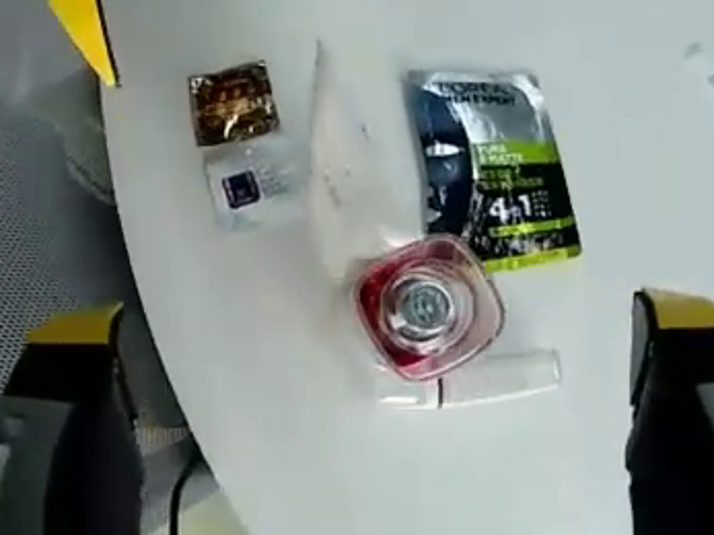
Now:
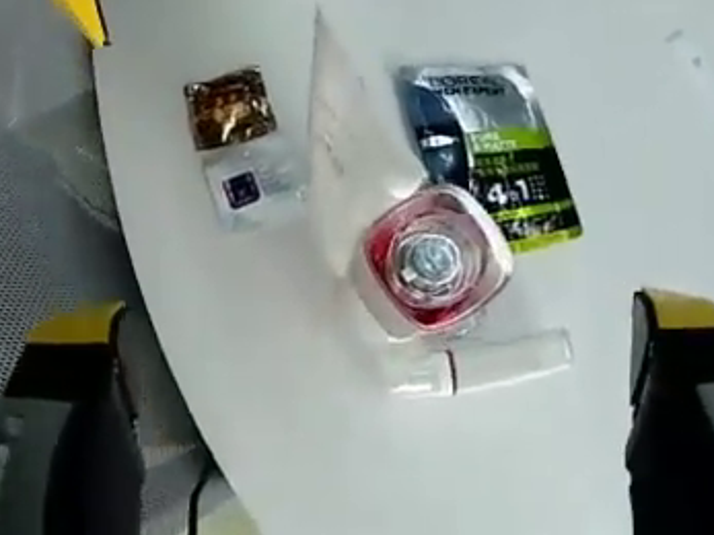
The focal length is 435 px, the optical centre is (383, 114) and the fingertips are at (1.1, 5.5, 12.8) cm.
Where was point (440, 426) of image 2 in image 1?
[432, 435]
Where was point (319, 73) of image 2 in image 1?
[320, 104]
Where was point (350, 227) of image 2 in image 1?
[347, 253]
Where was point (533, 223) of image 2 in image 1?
[533, 240]
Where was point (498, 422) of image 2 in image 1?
[490, 434]
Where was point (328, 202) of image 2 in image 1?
[326, 227]
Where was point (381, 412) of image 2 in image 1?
[371, 421]
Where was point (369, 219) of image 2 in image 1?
[365, 255]
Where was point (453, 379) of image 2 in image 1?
[439, 393]
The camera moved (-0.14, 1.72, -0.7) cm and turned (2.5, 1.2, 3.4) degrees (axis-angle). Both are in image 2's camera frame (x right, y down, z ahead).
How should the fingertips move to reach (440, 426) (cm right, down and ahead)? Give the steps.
Match in image 1: (432, 435)
Lens distortion: too large to triangulate
Depth by eye ≈ 21.8 cm
Right of the camera ≈ 3.6 cm
Down from the camera ≈ 19.4 cm
Offset = (right, down, depth) − fingertips = (3.6, 19.4, 21.8) − (1.1, 5.5, 12.8) = (2.5, 13.9, 9.0) cm
Between the fingers? no
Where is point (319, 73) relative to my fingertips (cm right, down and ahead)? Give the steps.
Match in image 1: (320, 104)
Lens distortion: small
Corrected for the turn = (320, 104) rotated by (-2.5, -1.2, -3.4) degrees = (311, 127)
Disparity in y = 127 − 73 = 54 px
Pixels from centre = 127 − 114 = 13 px
Depth = (focal length × move down − pixels from centre × move ahead) ÷ disparity = (435 × 1.72 − 13 × (-0.7)) ÷ 54 = (748.2 − (-9.1)) ÷ 54 = 757.3 ÷ 54 = 14.0 cm
Right of the camera = (x − centre x) × depth ÷ focal length = (319 − 383) × 14.0 ÷ 435 = -2.1 cm
Down from the camera = (y − centre y) × depth ÷ focal length = (73 − 114) × 14.0 ÷ 435 = -1.3 cm
Offset = (right, down, depth) − fingertips = (-2.1, -1.3, 14.0) − (1.1, 5.5, 12.8) = (-3.2, -6.8, 1.2) cm
Between the fingers? no
